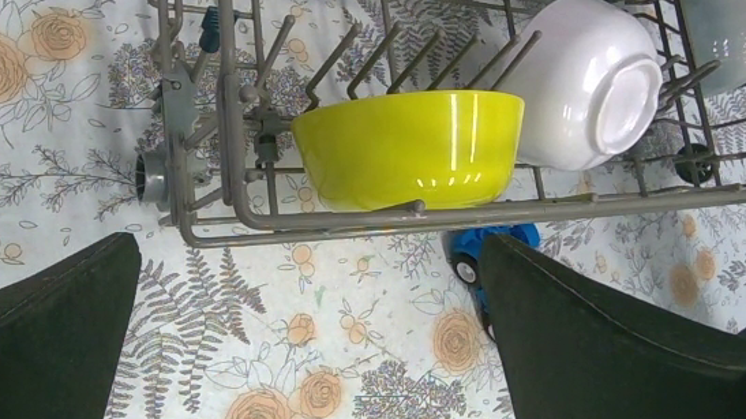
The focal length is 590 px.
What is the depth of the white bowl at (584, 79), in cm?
33.1
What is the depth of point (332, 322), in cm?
35.5
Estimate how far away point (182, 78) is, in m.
0.254
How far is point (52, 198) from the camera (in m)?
0.297
